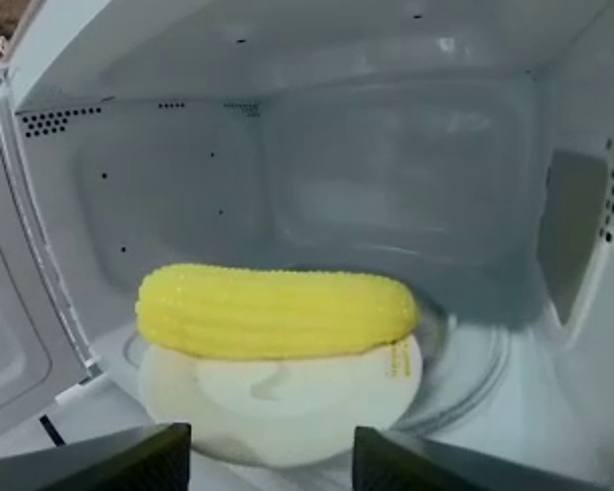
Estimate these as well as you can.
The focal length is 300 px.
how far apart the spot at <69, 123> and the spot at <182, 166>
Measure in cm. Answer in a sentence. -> Measured in 3D, the distance from the spot at <69, 123> to the spot at <182, 166> is 11.2 centimetres.
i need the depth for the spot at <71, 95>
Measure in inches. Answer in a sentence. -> The spot at <71, 95> is at a depth of 6.5 inches.
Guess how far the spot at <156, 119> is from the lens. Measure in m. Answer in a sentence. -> The spot at <156, 119> sits 0.244 metres from the camera.
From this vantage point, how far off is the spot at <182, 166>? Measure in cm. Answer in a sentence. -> Measured from the camera, the spot at <182, 166> is 27.5 centimetres away.
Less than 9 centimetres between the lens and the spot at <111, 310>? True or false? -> false
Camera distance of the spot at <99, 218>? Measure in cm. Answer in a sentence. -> From the viewpoint of this photo, the spot at <99, 218> is 20.3 centimetres away.
